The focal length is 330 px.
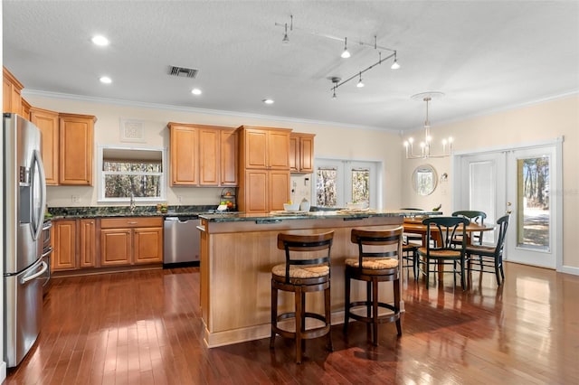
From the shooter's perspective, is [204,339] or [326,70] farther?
[326,70]

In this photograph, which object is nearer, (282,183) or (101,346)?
(101,346)

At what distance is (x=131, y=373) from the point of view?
2.32 m

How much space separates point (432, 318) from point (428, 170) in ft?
16.4

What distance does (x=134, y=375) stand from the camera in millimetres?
2299

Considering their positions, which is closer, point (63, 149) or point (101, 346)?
point (101, 346)

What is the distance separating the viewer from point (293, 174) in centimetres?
712

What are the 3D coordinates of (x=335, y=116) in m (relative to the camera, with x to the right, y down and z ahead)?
(0.94, -1.57, 6.88)

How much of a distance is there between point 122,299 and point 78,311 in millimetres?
484

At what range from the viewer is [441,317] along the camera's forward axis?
132 inches

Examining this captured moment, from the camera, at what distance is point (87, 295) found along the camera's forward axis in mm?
4086

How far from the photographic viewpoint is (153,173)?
19.6ft

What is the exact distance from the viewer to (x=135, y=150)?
5875 millimetres

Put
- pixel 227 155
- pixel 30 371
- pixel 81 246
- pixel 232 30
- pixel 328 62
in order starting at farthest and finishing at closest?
pixel 227 155 > pixel 81 246 > pixel 328 62 > pixel 232 30 > pixel 30 371

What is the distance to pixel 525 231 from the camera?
231 inches

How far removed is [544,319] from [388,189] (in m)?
5.05

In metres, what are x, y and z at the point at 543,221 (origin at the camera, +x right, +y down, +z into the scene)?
(4.26, 0.49, 5.61)

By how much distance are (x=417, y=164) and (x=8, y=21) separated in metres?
7.47

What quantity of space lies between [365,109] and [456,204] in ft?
9.29

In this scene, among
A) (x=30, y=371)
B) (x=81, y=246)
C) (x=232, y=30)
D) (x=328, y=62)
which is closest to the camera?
(x=30, y=371)

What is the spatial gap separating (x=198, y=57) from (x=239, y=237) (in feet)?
7.72

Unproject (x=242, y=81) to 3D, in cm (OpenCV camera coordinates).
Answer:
(-67, -158, 478)

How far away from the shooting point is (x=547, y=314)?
3.42 meters
